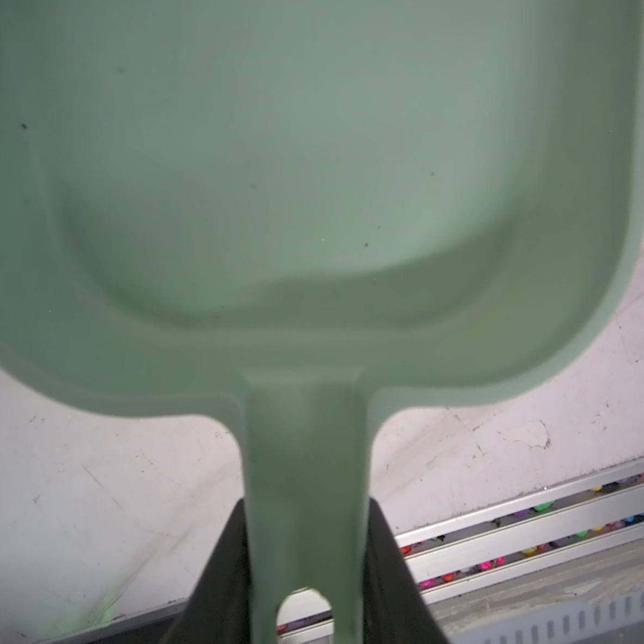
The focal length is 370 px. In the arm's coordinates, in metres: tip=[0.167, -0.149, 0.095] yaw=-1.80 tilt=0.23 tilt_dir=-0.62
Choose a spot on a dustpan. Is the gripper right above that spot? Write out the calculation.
Dustpan: pixel (281, 176)
Going straight down, the gripper lands at: (305, 525)
Error right in the image: about -0.004 m
Error up in the image: about 0.080 m
Image right, in the arm's axes = (cos(yaw), sin(yaw)) = (cos(-1.80), sin(-1.80)) = (-0.227, -0.974)
Image up, in the arm's axes = (-sin(yaw), cos(yaw)) = (0.974, -0.227)
Move = error right * image right + error up * image up = -0.004 * (-0.227, -0.974) + 0.080 * (0.974, -0.227) = (0.079, -0.014) m
New position = tip + move = (0.167, -0.149) + (0.079, -0.014) = (0.246, -0.163) m
Distance to move = sqrt(0.079^2 + (-0.014)^2) = 0.080 m
Lined up (within 0.02 m)? 0.080 >= 0.02, so no
